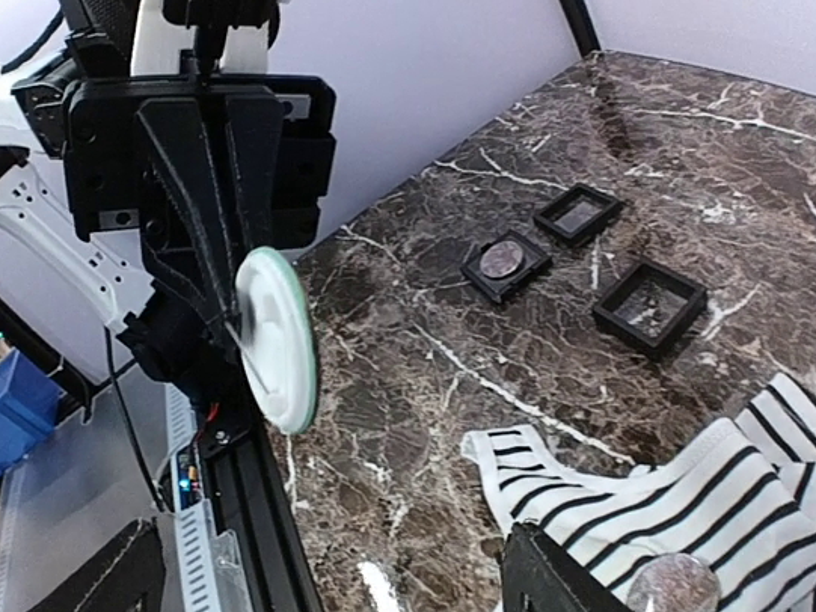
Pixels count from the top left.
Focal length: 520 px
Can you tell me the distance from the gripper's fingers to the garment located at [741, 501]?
roughly 19.2 cm
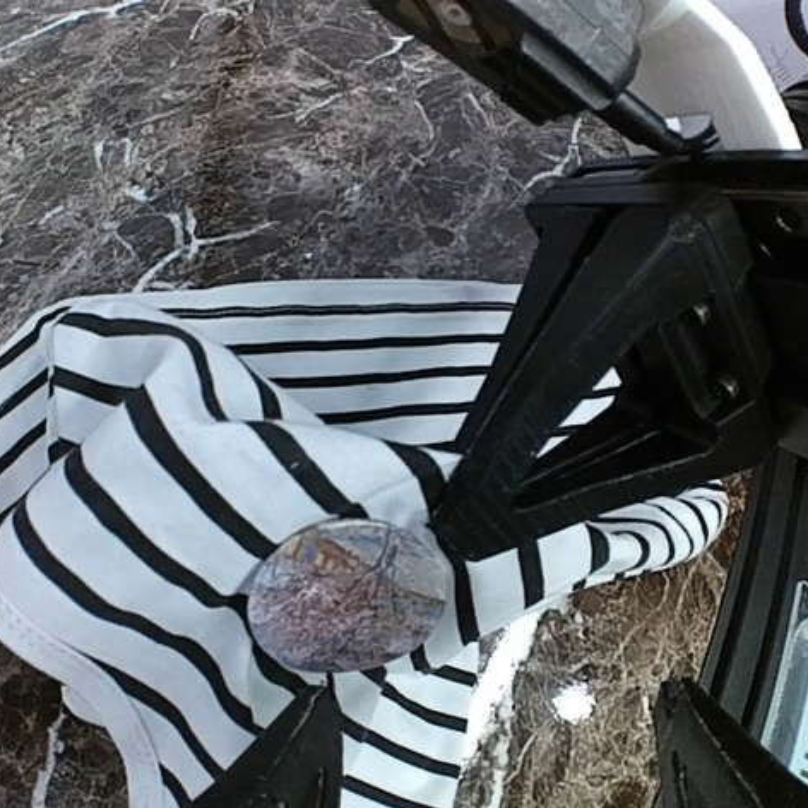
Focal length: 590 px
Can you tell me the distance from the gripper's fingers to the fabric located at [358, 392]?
roughly 18.5 cm
